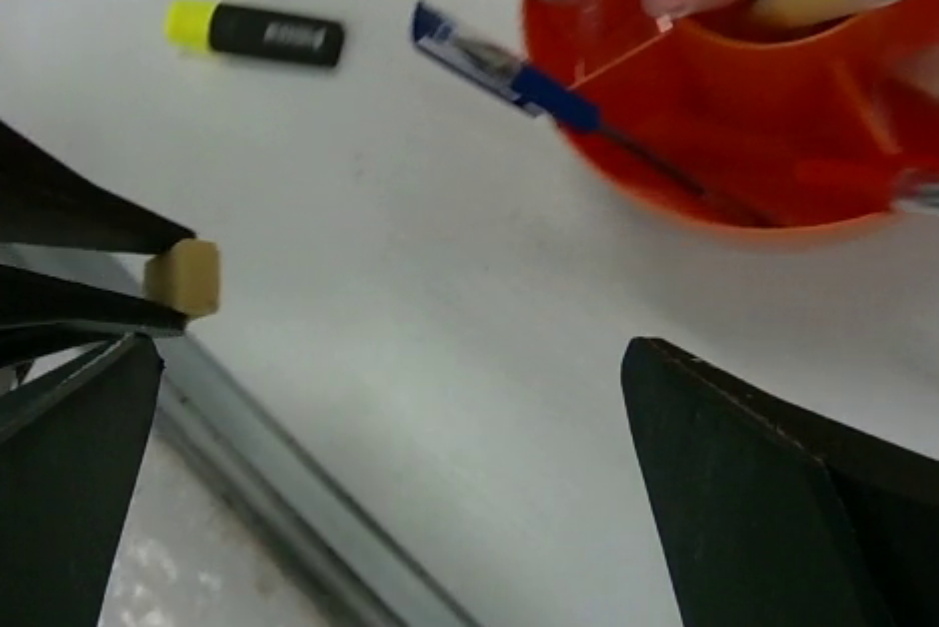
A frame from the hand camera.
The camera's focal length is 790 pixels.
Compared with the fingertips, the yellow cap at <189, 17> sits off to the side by 10.5 cm left.
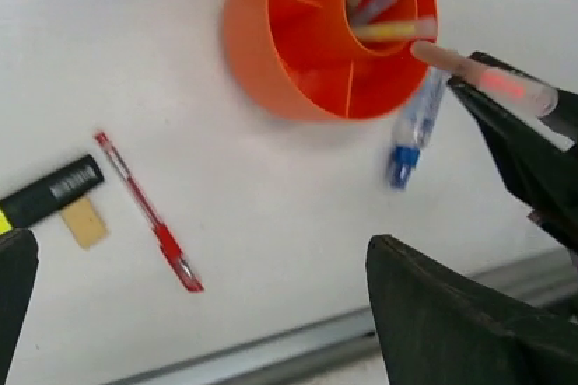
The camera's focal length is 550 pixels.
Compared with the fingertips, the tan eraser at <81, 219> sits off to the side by 9.3 cm left.
